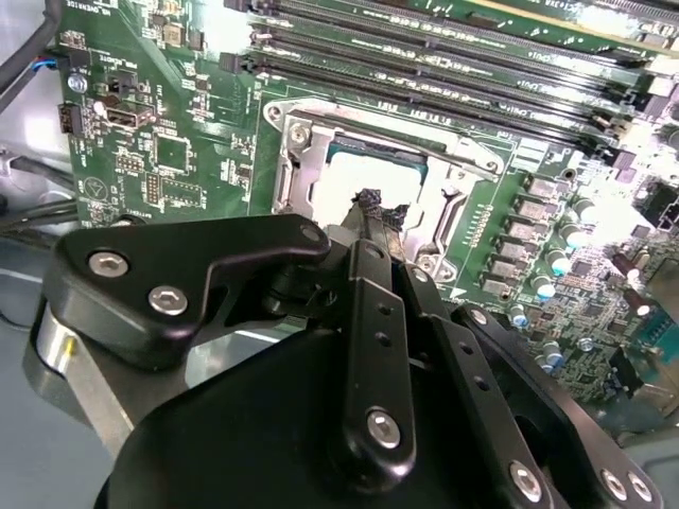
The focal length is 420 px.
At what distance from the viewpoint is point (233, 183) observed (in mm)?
197

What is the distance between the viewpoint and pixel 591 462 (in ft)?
0.259

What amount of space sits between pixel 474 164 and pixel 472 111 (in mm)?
22

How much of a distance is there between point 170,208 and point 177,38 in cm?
7.9

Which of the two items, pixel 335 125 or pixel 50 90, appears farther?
pixel 50 90

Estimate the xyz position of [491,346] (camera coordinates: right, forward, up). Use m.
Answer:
(0.040, 0.108, -0.024)

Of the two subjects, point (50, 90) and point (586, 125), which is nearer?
point (586, 125)

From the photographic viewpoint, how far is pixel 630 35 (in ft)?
0.485

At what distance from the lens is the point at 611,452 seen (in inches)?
3.35

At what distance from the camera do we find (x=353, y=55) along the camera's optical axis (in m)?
0.160

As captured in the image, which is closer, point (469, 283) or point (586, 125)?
point (586, 125)

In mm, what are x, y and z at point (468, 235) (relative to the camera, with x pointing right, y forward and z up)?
(60, 195, 8)

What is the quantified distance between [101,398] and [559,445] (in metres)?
0.089

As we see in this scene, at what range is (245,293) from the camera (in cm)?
10.5

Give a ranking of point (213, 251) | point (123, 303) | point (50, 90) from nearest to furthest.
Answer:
1. point (123, 303)
2. point (213, 251)
3. point (50, 90)

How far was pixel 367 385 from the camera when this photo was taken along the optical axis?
68 mm

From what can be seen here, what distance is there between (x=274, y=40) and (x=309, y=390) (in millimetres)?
136

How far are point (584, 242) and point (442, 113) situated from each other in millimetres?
83

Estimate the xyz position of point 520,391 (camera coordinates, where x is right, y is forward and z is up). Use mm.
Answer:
(43, 99, -33)

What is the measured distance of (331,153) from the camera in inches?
6.98

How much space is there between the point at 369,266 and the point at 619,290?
0.151m

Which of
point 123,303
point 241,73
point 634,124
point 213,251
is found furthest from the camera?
point 241,73

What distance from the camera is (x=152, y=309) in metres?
0.069
